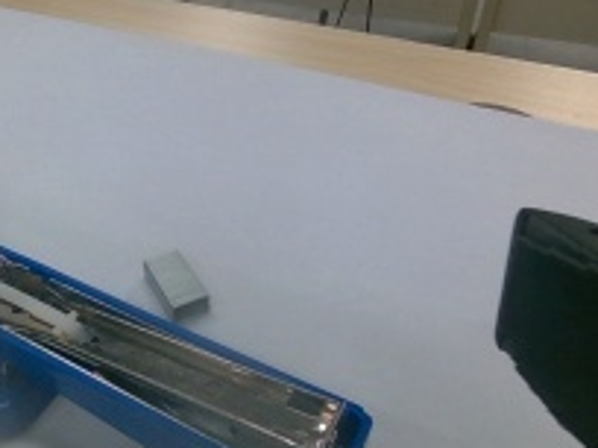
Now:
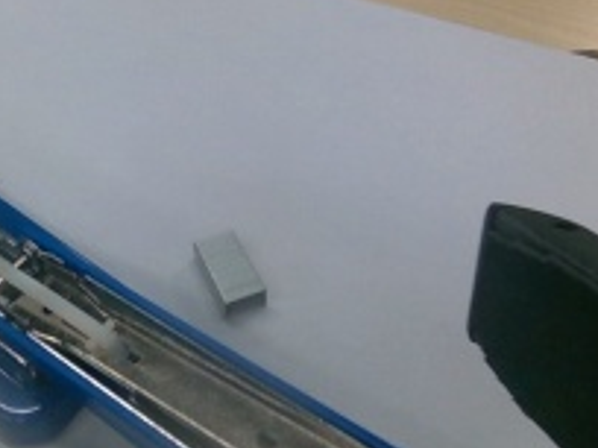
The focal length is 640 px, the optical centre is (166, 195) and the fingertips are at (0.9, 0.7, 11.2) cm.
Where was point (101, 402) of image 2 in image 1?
[70, 378]
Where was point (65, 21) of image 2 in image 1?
[21, 86]
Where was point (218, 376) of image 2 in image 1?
[170, 346]
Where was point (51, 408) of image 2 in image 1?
[20, 403]
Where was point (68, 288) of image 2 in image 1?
[36, 289]
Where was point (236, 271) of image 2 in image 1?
[182, 282]
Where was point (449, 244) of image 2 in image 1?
[370, 255]
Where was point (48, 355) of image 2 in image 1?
[22, 343]
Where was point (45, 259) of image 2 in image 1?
[13, 268]
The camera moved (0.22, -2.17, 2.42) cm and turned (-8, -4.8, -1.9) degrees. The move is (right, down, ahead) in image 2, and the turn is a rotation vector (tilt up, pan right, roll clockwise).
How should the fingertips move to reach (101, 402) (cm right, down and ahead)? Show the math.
Match in image 1: (70, 378)
Lens distortion: small
Without the rotation = (70, 378) rotated by (8, 4.8, 1.9) degrees = (122, 281)
Shift in y = 281 − 402 = -121 px
Pixels from centre = 281 − 195 = 86 px
Depth = (focal length × move down − pixels from centre × move ahead) / shift = (640 × (-2.17) − 86 × 2.42) / (-121) = (-1388.8 − 208.12) / (-121) = -1596.92 / (-121) = 13.2 cm
Right of the camera = (x − centre x) × depth / focal length = (101 − 166) × 13.2 / 640 = -1.3 cm
Down from the camera = (y − centre y) × depth / focal length = (402 − 195) × 13.2 / 640 = 4.3 cm
From the fingertips = (right, down, depth) − fingertips = (-1.3, 4.3, 13.2) − (0.9, 0.7, 11.2) = (-2.2, 3.6, 2.0) cm
Would the fingertips close on that exact spot? no
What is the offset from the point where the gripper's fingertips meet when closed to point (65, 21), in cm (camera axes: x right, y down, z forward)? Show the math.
Match in image 1: (21, 86)
Lens distortion: small
Without the rotation = (21, 86) rotated by (8, 4.8, 1.9) degrees = (78, -10)
Shift in y = -10 − 21 = -31 px
Pixels from centre = -10 − 195 = -205 px
Depth = (focal length × move down − pixels from centre × move ahead) / shift = (640 × (-2.17) − (-205) × 2.42) / (-31) = (-1388.8 − (-496.1)) / (-31) = -892.7 / (-31) = 28.8 cm
Right of the camera = (x − centre x) × depth / focal length = (65 − 166) × 28.8 / 640 = -4.5 cm
Down from the camera = (y − centre y) × depth / focal length = (21 − 195) × 28.8 / 640 = -7.8 cm
From the fingertips = (right, down, depth) − fingertips = (-4.5, -7.8, 28.8) − (0.9, 0.7, 11.2) = (-5.4, -8.5, 17.6) cm
Would the fingertips close on that exact spot? no
